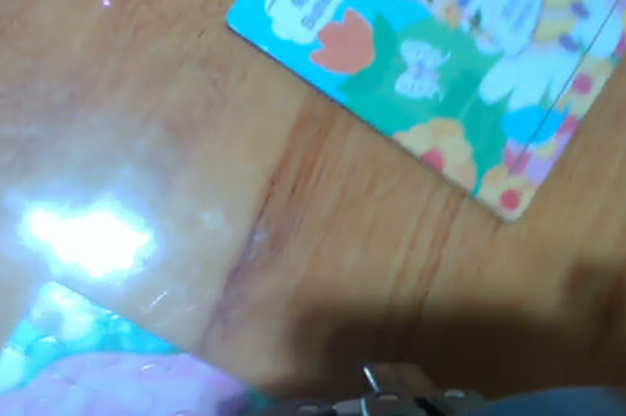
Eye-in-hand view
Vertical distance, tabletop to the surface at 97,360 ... 0 millimeters
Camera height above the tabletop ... 310 millimeters
